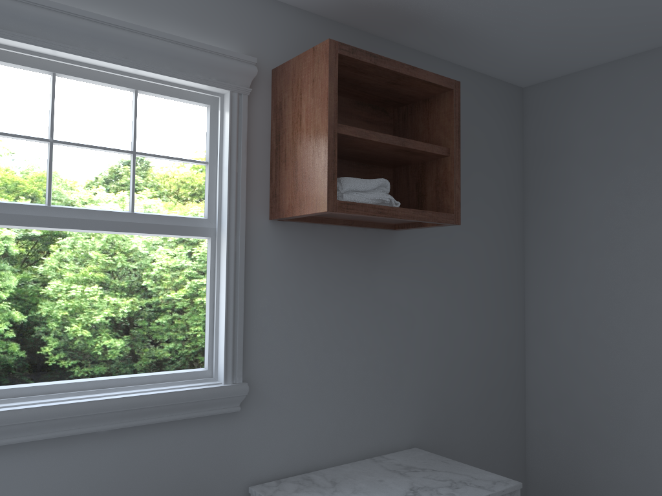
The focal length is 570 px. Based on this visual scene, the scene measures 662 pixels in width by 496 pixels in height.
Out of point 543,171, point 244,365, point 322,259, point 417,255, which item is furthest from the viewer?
point 543,171

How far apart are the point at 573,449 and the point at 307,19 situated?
234 cm

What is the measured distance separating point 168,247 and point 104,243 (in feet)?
4.77

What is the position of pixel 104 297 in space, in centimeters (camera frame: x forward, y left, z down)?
(1318, 521, 114)

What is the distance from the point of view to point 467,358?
275cm

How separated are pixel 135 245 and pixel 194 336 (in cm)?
258

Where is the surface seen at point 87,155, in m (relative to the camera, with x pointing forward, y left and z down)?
(13.81, 5.86, -2.22)

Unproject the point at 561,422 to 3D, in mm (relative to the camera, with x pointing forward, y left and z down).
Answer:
(2857, -1148, 868)

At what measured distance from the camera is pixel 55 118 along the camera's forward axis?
13.7 meters

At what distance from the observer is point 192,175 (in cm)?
1464

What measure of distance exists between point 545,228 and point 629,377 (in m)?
0.82

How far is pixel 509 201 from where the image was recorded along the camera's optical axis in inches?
118

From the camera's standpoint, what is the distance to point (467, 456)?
2.73 meters

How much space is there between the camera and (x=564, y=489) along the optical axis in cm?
283

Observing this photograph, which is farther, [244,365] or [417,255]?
[417,255]

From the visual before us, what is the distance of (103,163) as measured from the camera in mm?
13926

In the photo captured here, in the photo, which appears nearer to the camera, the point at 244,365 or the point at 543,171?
the point at 244,365

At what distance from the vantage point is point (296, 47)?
2.22 m

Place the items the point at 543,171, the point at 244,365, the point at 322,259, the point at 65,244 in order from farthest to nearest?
the point at 65,244
the point at 543,171
the point at 322,259
the point at 244,365

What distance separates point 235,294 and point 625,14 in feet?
6.10

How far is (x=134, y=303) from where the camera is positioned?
13.4 metres

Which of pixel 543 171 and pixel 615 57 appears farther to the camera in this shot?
pixel 543 171

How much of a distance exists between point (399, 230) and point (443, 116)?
53 cm
